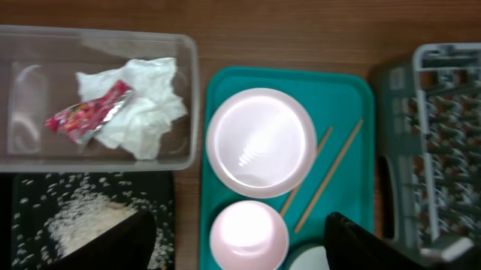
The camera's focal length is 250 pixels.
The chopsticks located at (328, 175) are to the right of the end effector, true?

yep

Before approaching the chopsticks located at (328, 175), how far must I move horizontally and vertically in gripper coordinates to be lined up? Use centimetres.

15.8 centimeters to the right, then 18.6 centimeters down

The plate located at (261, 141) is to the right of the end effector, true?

yep

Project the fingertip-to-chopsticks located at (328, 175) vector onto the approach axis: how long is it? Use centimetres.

29.5 centimeters

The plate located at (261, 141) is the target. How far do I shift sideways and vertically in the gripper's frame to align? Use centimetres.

3.5 centimeters to the right, then 12.6 centimeters down

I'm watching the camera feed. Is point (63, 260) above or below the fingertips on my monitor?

below

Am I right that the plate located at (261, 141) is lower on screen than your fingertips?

nope

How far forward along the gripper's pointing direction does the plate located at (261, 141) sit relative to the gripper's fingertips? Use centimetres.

31.2 centimeters

